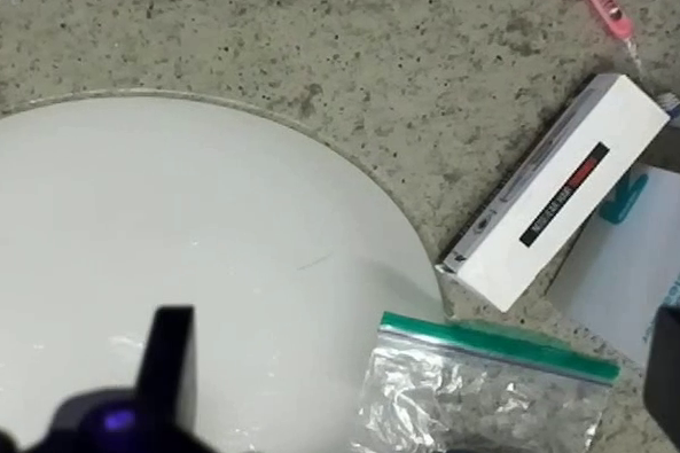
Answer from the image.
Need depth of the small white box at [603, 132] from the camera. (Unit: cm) Looks like 51.0 centimeters.
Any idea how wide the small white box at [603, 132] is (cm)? Something like 5.0 centimeters.
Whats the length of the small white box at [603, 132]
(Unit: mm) 157 millimeters or so.
